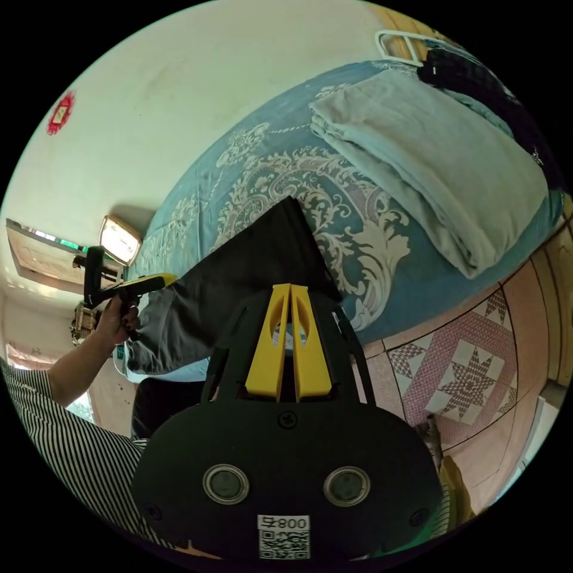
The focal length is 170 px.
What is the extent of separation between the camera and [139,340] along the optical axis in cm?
69.2
